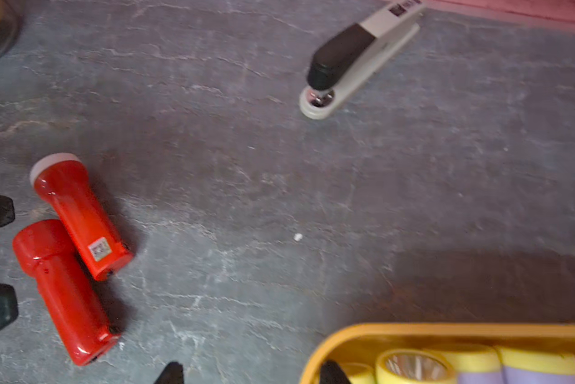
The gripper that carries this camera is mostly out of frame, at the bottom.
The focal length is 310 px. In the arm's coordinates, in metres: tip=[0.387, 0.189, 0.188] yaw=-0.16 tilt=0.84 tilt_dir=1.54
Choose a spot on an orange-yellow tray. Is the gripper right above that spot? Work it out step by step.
Orange-yellow tray: pixel (476, 330)
Where the gripper would land: (276, 352)
Gap right in the picture ≈ 0.126 m
Gap up in the picture ≈ 0.016 m
Picture right, in the arm's axes = (cos(yaw), sin(yaw)) = (cos(-0.16), sin(-0.16)) = (0.987, -0.159)
Picture up, in the arm's axes = (-sin(yaw), cos(yaw)) = (0.159, 0.987)
Move = gap right × picture right + gap up × picture up = 0.126 × (0.987, -0.159) + 0.016 × (0.159, 0.987) = (0.127, -0.004) m
New position = tip + move = (0.387, 0.189) + (0.127, -0.004) = (0.514, 0.185) m
Distance to move = √(0.127² + (-0.004)²) = 0.127 m
Lined up (within 0.02 m)? 0.127 ≥ 0.02, so no
